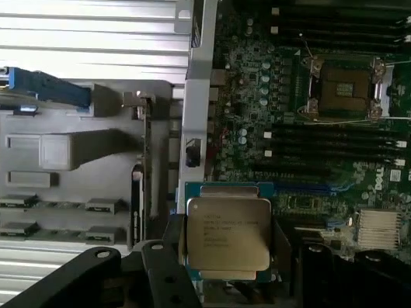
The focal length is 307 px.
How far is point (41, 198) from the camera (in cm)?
38.5
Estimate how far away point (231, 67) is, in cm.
35.4
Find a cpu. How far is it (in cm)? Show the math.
Location: (228, 236)
Edge pixels: (228, 183), (228, 279)
Apparent span = 279 - 183 = 96 px
Actual span ≈ 4.3 cm
Distance = focal length · actual span / apparent span = 307 · 4.3 / 96 = 13.8 cm
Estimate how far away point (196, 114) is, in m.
0.207
